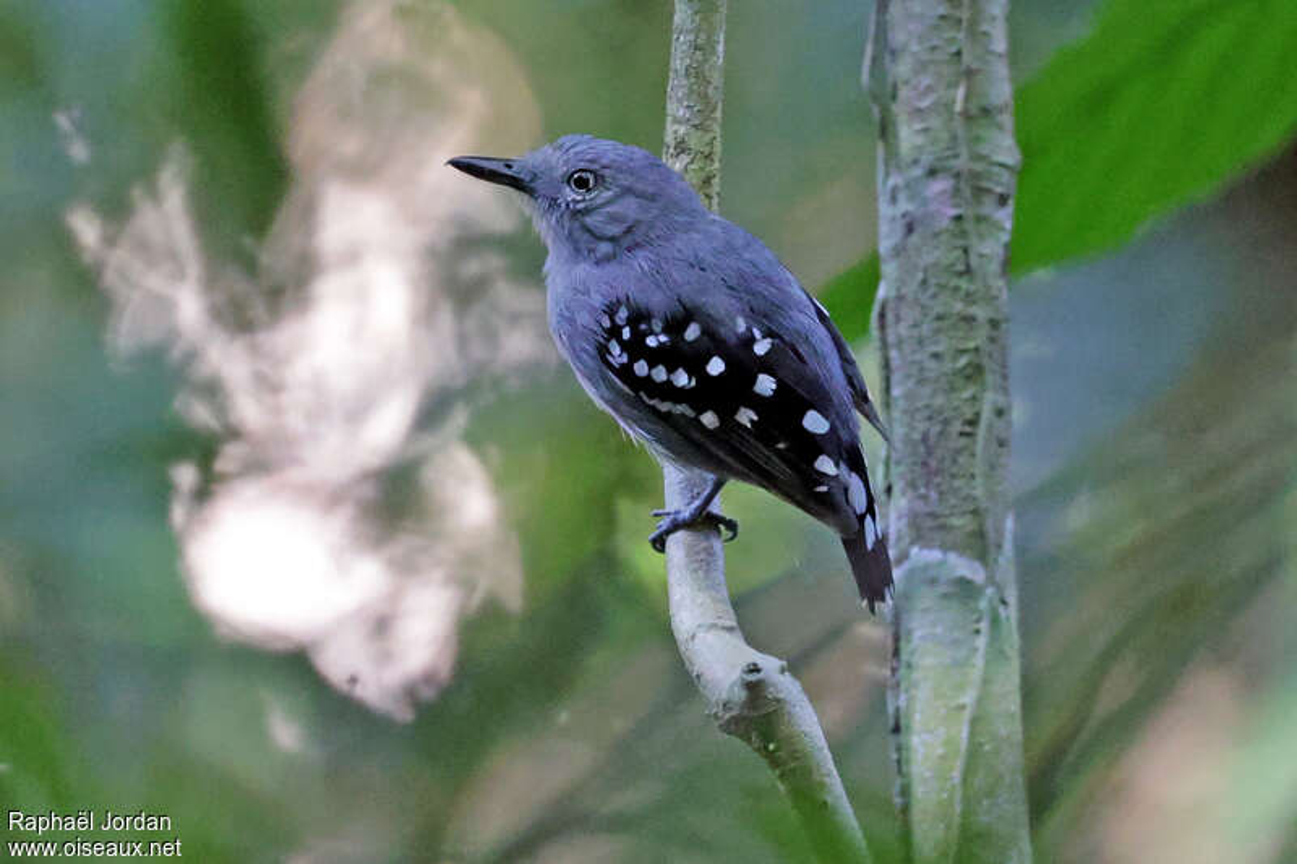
Distance from camera to the perched bird @ (699, 339): does it exceed 200 millimeters? Reply YES or NO.
YES.

For the surface at (46, 99) and the surface at (1236, 668), whose distance to the camera is larger?
surface at (46, 99)

Report the depth value at the surface at (1200, 466). (in millimeters)
288

How far from the camera would you say the surface at (495, 602) is in millimeters?
367

